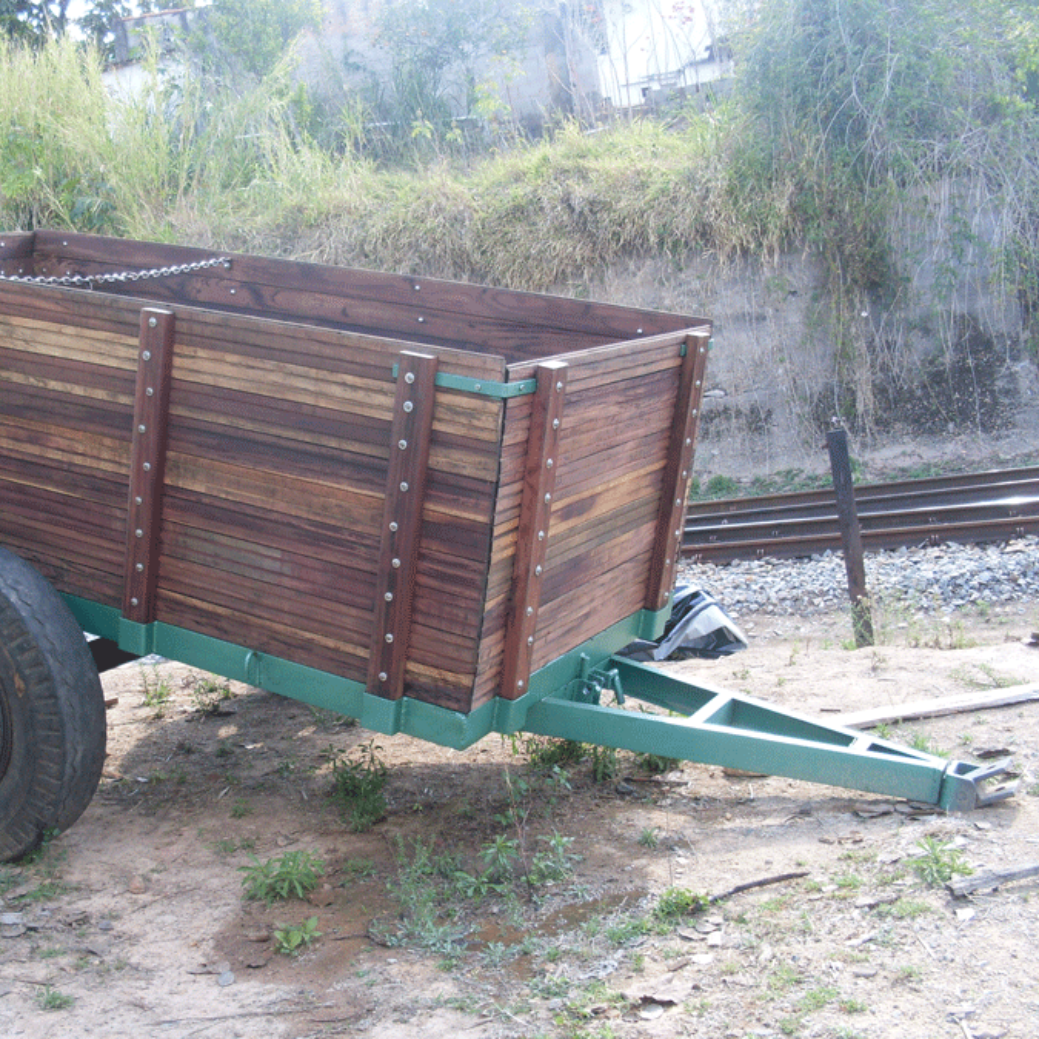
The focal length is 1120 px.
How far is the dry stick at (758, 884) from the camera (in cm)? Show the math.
Edges: (708, 900), (808, 870)
Physical size ~ 32.5 cm
Size in the image = sqrt((808 - 708)**2 + (900 - 870)**2) = 104 px
Distance = focal length * physical size / size in the image = 1120 * 32.5 / 104 = 350.0 cm
